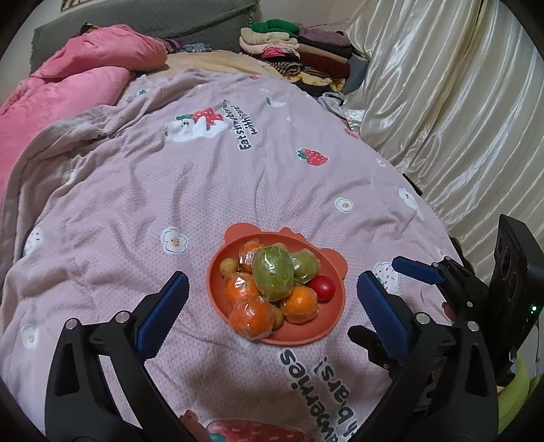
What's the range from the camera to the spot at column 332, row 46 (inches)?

Its depth is about 50.2 in.

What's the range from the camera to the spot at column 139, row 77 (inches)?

Its depth is about 23.2 in.

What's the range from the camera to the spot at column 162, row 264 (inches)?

Its depth is about 7.9 in.

